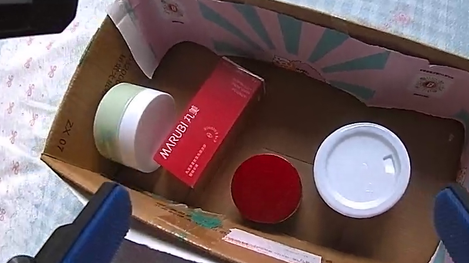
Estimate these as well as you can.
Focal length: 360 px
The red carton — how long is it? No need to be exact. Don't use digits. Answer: Four inches
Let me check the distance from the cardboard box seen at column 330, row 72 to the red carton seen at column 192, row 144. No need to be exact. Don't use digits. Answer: Five inches
